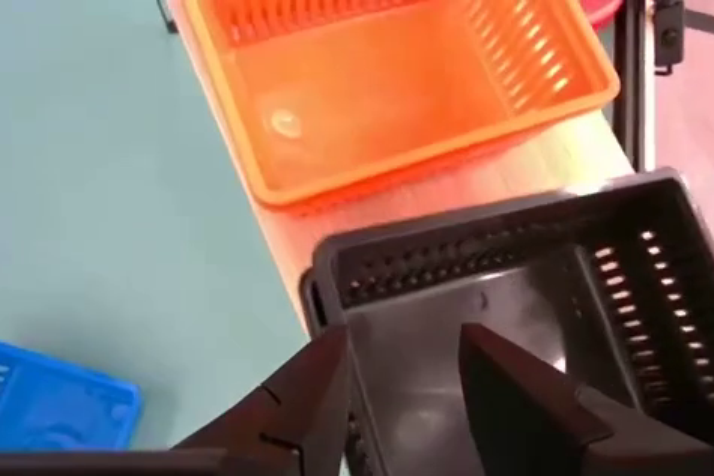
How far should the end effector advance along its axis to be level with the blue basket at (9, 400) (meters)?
0.176 meters
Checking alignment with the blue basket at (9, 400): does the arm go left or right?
left
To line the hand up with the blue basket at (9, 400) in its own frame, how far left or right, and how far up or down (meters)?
0.251 meters to the left, then 0.139 meters down
